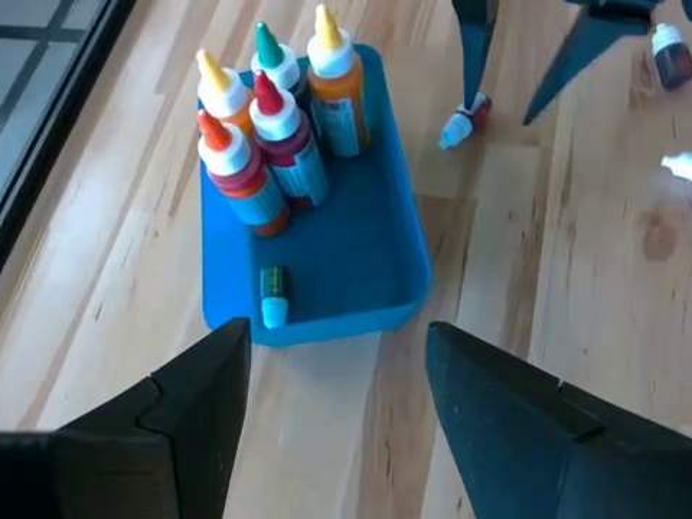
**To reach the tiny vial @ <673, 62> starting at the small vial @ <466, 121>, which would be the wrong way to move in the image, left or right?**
Left

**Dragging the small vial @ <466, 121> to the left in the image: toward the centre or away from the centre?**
Toward the centre

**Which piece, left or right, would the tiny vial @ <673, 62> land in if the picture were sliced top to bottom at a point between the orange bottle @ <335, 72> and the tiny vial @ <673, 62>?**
Right

